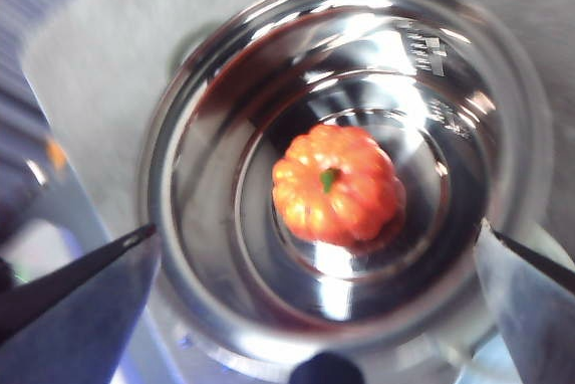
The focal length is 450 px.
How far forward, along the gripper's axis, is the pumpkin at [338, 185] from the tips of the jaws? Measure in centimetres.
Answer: 12.7 cm.
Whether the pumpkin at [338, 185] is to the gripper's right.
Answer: yes
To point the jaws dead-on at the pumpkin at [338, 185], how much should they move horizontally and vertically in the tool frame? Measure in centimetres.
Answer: Right by 1.2 cm, down by 4.5 cm.
